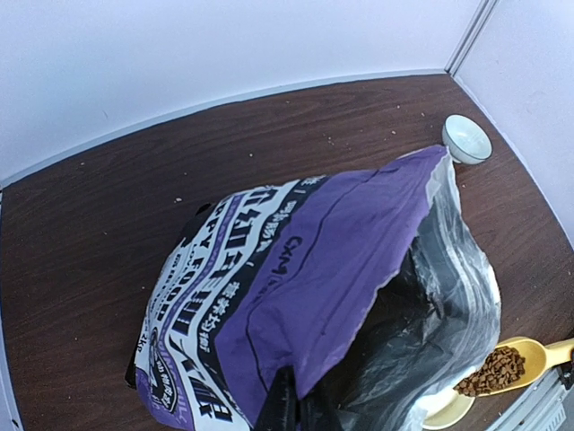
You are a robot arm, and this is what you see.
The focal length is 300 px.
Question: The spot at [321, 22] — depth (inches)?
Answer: 18.8 inches

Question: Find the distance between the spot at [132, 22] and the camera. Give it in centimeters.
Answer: 33.9 centimeters

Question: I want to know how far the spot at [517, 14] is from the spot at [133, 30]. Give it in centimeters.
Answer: 82.1 centimeters

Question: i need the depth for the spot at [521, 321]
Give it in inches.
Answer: 16.1 inches

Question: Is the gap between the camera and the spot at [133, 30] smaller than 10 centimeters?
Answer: no

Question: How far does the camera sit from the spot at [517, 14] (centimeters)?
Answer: 46.8 centimeters

